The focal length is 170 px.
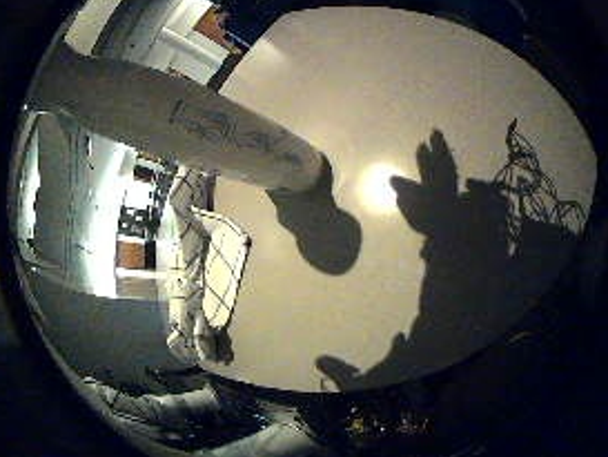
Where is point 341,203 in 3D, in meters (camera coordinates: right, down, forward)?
(0.031, -0.020, 0.133)

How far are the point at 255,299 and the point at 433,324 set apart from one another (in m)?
0.183

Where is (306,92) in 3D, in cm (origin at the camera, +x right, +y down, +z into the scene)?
(0.1, -17.0, 16.8)

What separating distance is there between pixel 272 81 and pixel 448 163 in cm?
30.5

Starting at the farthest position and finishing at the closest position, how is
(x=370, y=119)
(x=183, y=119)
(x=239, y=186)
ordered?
(x=239, y=186) → (x=370, y=119) → (x=183, y=119)

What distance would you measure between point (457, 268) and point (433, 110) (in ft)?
0.373

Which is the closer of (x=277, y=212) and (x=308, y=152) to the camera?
(x=308, y=152)

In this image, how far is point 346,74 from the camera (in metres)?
0.131

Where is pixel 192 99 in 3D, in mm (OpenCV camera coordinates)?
(-64, -68, 64)

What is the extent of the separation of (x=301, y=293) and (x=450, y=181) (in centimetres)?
14.9

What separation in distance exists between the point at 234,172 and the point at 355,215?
0.309 feet

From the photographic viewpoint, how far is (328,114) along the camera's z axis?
145 millimetres

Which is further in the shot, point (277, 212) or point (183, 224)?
point (183, 224)

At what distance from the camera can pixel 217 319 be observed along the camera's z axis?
23.9 cm

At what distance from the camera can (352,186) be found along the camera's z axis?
127 millimetres

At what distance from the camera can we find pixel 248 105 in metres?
0.267

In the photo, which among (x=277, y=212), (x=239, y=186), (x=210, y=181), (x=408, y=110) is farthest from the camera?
(x=210, y=181)

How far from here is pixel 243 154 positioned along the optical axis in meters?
0.096

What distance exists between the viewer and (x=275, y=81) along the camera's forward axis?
0.220 meters

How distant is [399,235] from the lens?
10.3cm

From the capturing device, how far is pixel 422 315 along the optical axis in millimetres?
90

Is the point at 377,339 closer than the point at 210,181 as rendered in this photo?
Yes

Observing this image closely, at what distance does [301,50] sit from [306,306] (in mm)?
377
